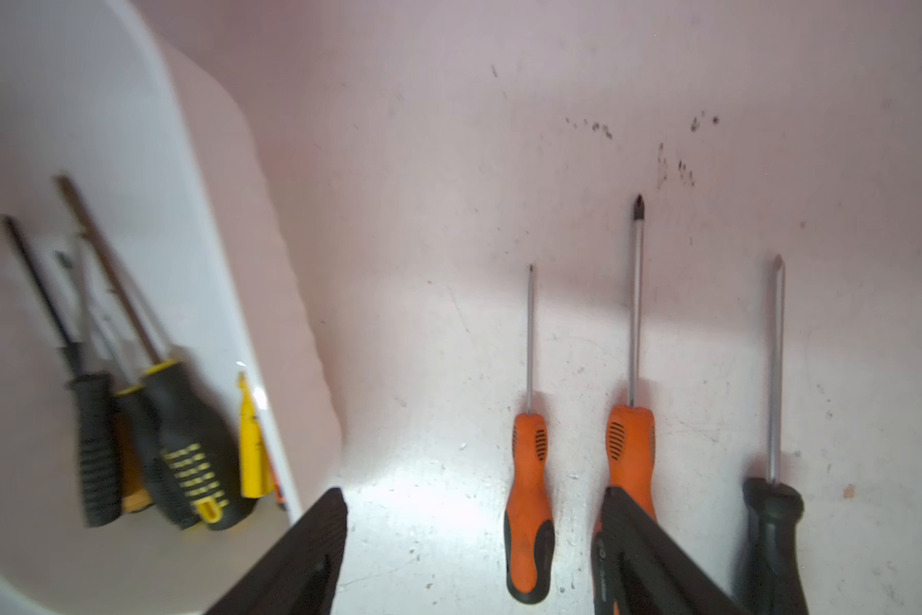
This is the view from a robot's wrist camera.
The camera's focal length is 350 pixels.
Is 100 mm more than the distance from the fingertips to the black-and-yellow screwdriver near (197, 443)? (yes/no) no
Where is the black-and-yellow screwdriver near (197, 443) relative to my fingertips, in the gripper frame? left by 156 mm / down by 58 mm / forward by 75 mm
